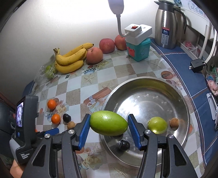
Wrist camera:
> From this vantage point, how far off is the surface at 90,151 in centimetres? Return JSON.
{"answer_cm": 18}
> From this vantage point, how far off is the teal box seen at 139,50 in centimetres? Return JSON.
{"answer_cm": 25}
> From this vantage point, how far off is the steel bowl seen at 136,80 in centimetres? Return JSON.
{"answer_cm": 22}
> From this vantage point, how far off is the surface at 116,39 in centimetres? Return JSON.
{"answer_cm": 32}
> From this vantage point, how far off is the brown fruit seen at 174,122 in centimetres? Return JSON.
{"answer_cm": 15}
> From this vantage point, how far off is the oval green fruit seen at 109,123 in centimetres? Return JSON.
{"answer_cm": 10}
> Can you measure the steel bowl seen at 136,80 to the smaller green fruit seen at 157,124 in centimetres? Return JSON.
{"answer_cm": 13}
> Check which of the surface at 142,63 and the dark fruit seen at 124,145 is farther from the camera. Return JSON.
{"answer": "surface at 142,63"}
